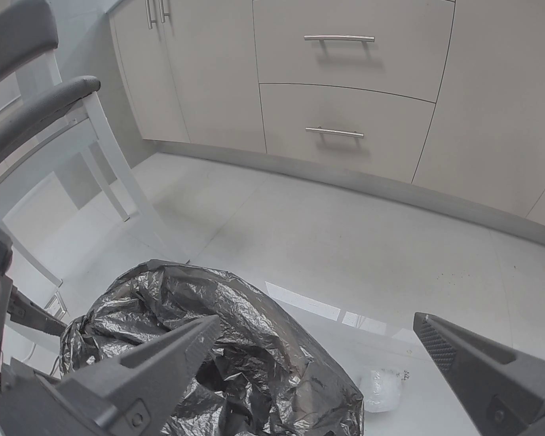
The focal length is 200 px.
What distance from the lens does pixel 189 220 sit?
0.65 metres

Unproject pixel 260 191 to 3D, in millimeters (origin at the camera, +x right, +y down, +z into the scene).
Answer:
(-43, -91, 706)

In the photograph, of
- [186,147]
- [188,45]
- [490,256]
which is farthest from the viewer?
[186,147]

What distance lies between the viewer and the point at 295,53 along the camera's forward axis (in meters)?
0.41

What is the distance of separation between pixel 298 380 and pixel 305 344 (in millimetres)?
29

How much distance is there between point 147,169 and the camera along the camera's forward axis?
963 millimetres

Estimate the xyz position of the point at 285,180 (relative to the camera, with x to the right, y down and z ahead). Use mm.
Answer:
(46, -135, 735)

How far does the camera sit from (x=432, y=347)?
6.2cm

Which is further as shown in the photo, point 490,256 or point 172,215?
point 172,215

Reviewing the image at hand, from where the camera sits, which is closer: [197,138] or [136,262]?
[136,262]

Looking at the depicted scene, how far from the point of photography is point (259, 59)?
1.502ft

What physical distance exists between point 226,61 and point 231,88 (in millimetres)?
80

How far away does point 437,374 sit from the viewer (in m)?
0.24

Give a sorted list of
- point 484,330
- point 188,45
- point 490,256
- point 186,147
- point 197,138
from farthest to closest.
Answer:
point 186,147 → point 197,138 → point 188,45 → point 490,256 → point 484,330

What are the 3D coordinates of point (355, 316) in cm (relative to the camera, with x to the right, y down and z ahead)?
(16.1, 20.1, 36.5)

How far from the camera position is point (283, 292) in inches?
16.93

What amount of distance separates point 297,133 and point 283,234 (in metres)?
0.29

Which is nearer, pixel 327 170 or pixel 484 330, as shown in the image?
pixel 484 330

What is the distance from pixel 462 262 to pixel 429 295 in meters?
0.16

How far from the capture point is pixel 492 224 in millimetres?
426

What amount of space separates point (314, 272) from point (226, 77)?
0.59 metres

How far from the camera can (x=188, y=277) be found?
7.08 inches

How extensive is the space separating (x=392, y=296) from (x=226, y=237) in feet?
1.45
